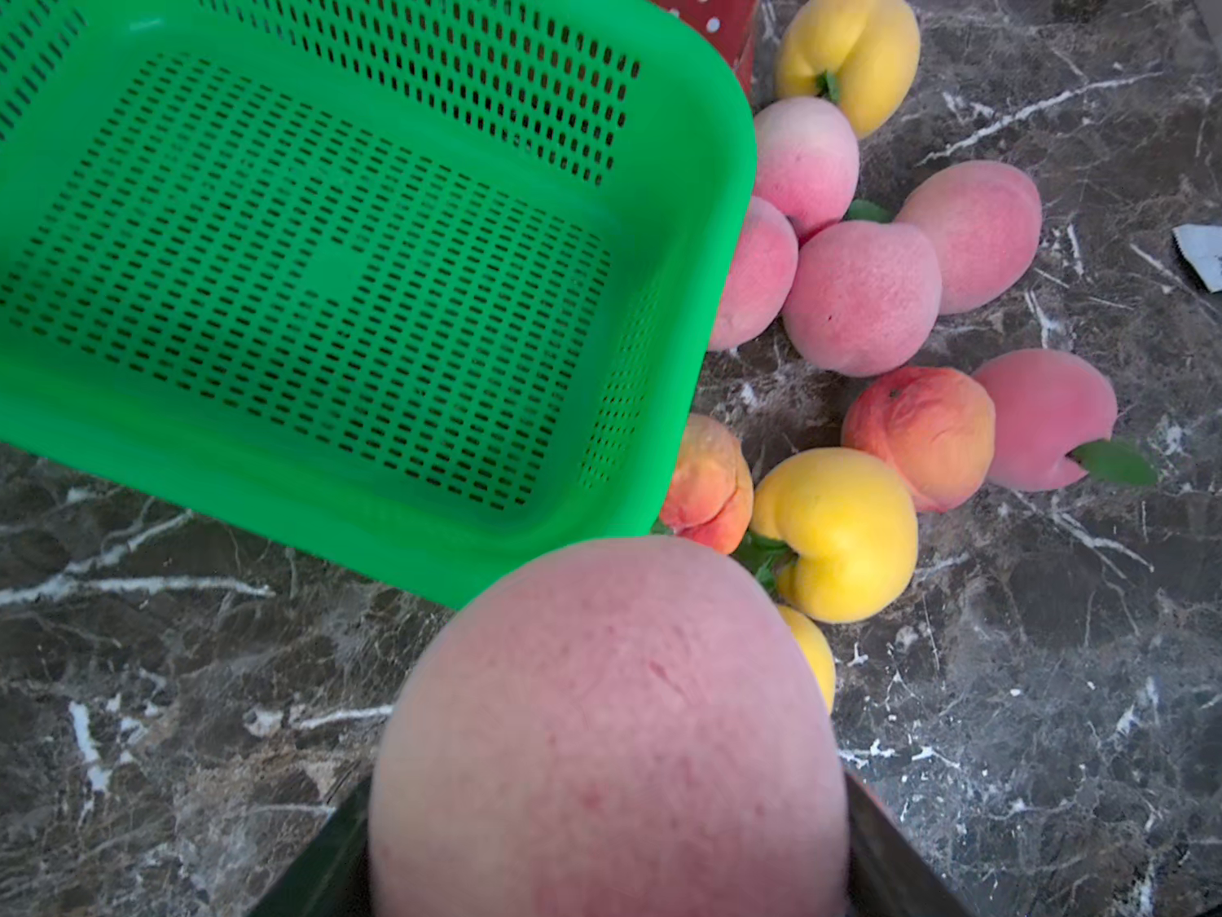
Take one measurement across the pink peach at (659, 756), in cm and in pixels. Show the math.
Actual size ≈ 6.3 cm
Opposite edges: (379, 756), (837, 756)
Size in pixels = 837 - 379 = 458 px
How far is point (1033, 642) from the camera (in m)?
0.341
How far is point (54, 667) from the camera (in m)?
0.247
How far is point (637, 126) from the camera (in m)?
0.287
